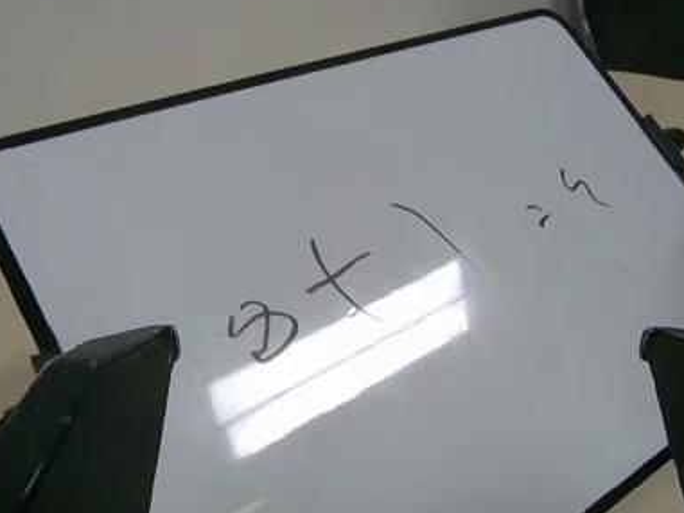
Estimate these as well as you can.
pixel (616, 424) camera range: 255 millimetres
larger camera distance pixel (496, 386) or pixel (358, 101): pixel (358, 101)
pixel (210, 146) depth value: 258 millimetres
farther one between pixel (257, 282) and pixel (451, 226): pixel (451, 226)
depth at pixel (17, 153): 234 millimetres
